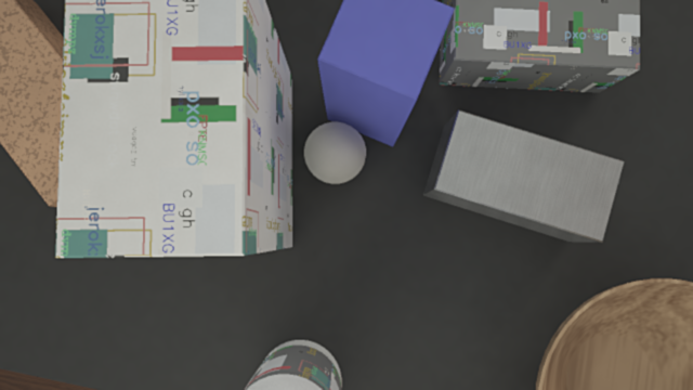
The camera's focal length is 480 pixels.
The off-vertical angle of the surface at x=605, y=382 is 90 degrees.
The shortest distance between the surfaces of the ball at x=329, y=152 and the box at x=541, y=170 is 45 millimetres.
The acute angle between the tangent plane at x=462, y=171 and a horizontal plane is 0 degrees.
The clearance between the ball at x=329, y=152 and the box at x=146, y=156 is 10 millimetres.
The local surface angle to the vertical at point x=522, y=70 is 0 degrees.
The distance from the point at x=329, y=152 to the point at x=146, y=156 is 133 millimetres.
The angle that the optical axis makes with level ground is 85 degrees.
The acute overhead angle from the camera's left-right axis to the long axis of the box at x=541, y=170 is 18 degrees.
